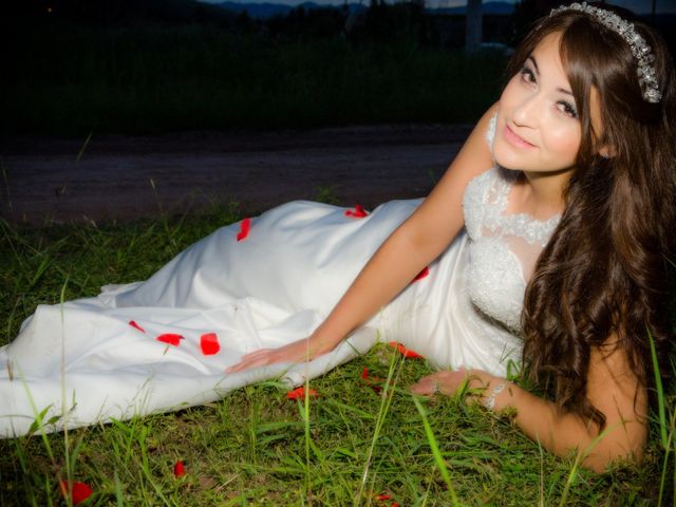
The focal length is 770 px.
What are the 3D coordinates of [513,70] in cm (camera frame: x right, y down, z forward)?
(55, -58, 241)

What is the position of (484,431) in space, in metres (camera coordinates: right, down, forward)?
(0.48, 0.59, 2.53)

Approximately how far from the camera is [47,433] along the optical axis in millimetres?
2334

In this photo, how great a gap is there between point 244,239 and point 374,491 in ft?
4.49

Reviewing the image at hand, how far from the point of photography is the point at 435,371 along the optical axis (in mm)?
2947

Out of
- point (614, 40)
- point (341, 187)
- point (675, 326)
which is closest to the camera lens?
point (614, 40)

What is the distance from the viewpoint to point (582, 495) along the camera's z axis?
2240 mm

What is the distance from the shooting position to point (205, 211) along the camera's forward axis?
5.21m

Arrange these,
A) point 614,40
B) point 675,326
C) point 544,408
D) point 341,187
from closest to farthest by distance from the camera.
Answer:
point 614,40 → point 544,408 → point 675,326 → point 341,187

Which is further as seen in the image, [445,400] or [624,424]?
[445,400]

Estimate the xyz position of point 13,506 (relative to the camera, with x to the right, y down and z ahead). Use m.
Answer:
(-0.85, 0.66, 2.01)

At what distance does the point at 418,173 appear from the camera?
6.76 m

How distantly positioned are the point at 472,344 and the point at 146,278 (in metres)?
1.76

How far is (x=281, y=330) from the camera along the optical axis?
2.90 m

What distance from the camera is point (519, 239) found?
101 inches

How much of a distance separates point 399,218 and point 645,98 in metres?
1.27

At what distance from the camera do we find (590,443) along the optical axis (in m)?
2.18

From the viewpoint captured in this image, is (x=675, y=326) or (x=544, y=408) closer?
(x=544, y=408)

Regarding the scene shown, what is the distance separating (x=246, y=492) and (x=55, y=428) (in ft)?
2.02

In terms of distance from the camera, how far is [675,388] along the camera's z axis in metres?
2.82

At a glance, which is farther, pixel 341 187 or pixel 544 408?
pixel 341 187

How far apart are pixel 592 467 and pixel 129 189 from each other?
4.31 metres

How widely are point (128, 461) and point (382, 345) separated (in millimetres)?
1118
